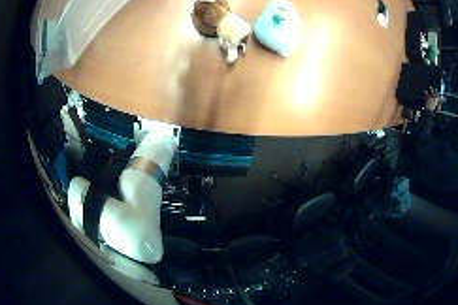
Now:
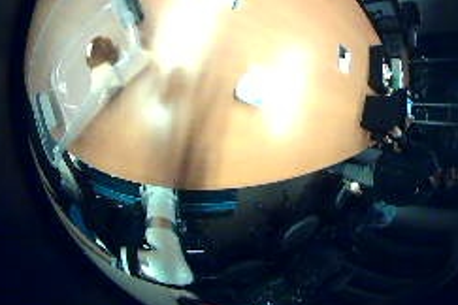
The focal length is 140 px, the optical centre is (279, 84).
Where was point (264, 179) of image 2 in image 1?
[287, 131]
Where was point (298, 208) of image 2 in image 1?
[314, 183]
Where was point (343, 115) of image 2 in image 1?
[380, 75]
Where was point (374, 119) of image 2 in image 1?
[409, 88]
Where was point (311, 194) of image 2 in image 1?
[329, 171]
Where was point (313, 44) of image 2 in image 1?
out of view
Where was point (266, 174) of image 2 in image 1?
[293, 123]
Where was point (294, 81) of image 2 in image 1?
[332, 16]
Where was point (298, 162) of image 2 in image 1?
[330, 117]
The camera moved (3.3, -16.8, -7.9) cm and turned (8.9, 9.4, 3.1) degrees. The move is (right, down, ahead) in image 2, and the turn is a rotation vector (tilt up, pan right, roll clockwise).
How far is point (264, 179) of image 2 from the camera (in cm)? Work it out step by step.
In image 1: (287, 131)
Lens distortion: too large to triangulate
Depth: about 50.8 cm
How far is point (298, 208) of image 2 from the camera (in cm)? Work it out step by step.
In image 1: (314, 183)
Lens distortion: too large to triangulate
Depth: about 170.8 cm
